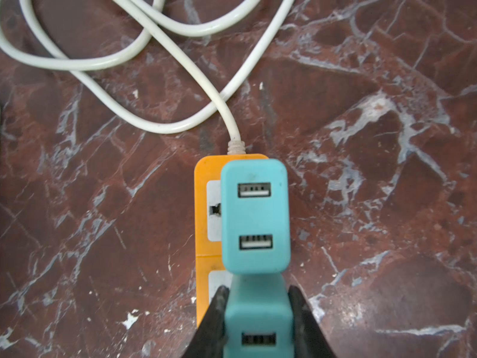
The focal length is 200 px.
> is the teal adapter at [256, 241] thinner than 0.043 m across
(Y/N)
Y
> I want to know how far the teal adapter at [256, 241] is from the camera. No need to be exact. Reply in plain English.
Approximately 0.07 m.
